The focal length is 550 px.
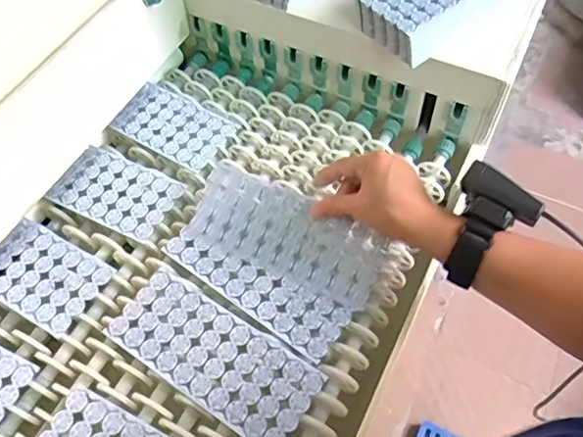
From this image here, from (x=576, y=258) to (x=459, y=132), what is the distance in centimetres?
26.8

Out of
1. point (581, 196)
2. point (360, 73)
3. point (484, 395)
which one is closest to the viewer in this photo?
point (360, 73)

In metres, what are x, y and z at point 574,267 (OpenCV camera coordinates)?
(0.222, 0.038, 0.424)

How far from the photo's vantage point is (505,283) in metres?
0.45

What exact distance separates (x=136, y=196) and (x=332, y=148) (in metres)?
0.23

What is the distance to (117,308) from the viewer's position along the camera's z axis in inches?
21.88

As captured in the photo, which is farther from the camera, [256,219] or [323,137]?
[323,137]

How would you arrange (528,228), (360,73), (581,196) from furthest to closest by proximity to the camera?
(581,196) > (360,73) > (528,228)

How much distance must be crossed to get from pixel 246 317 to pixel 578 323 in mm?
287

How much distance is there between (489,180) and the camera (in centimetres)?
46.7

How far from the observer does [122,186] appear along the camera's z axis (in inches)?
24.41

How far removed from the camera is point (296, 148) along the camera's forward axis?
66.4 cm

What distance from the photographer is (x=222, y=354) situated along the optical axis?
20.02 inches

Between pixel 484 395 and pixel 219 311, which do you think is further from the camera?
pixel 484 395

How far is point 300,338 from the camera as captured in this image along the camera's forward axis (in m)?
0.51

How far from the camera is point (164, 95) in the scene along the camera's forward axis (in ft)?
2.29

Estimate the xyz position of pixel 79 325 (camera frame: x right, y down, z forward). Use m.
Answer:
(-0.207, 0.105, 0.546)

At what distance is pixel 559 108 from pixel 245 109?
4.852ft

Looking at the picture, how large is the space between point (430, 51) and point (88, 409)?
483mm

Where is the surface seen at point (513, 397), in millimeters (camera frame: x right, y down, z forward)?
(555, 447, 1352)

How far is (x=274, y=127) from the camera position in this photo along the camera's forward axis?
0.68 metres

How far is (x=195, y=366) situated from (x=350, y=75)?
0.38 metres

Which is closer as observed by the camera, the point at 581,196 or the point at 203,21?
the point at 203,21
